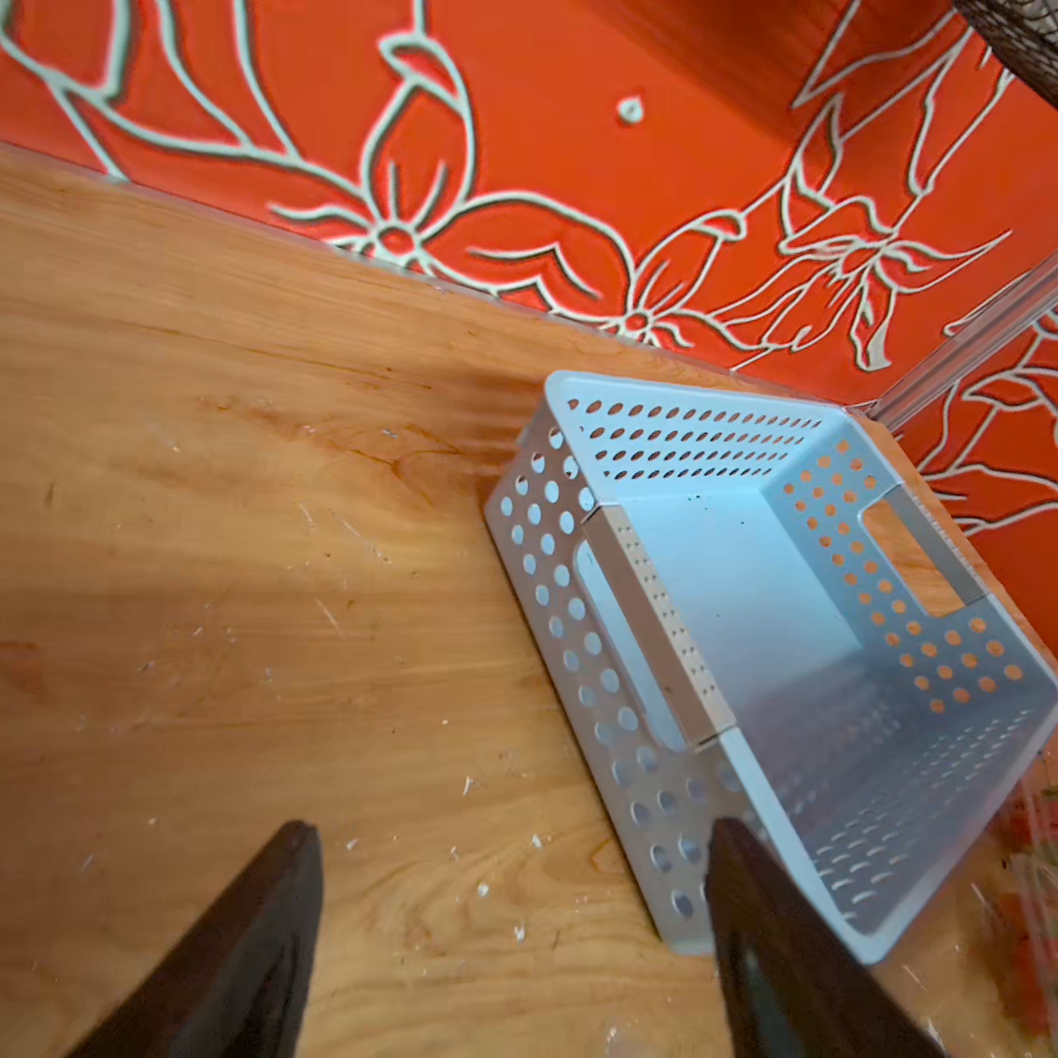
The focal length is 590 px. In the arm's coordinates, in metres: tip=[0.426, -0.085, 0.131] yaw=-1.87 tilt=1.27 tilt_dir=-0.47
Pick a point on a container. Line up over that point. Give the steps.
Container: at (771, 692)
Going straight down, the gripper lands at: (323, 960)
Error right in the image: about 0.222 m
Error up in the image: about 0.130 m
Image right, in the arm's axes = (cos(yaw), sin(yaw)) = (cos(-1.87), sin(-1.87)) = (-0.295, -0.956)
Image up, in the arm's axes = (-sin(yaw), cos(yaw)) = (0.956, -0.295)
Move = error right * image right + error up * image up = 0.222 * (-0.295, -0.956) + 0.130 * (0.956, -0.295) = (0.059, -0.251) m
New position = tip + move = (0.426, -0.085) + (0.059, -0.251) = (0.485, -0.336) m
Length of the move = sqrt(0.059^2 + (-0.251)^2) = 0.258 m
Lined up already (within 0.02 m)? 0.258 >= 0.02, so no
